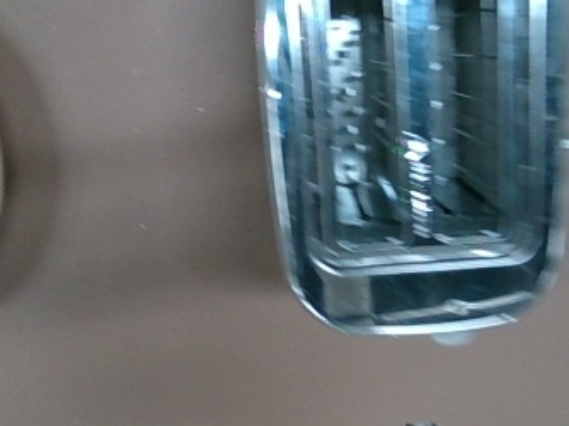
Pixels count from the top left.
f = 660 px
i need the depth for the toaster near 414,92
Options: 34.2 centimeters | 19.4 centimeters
34.2 centimeters
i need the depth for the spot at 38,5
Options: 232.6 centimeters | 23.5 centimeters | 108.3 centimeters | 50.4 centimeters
50.4 centimeters
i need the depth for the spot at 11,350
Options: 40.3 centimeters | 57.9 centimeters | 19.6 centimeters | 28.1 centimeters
57.9 centimeters
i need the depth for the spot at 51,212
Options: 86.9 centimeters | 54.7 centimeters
54.7 centimeters
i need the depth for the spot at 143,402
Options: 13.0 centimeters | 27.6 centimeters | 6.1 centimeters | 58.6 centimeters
58.6 centimeters
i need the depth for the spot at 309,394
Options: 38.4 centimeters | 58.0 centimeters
58.0 centimeters
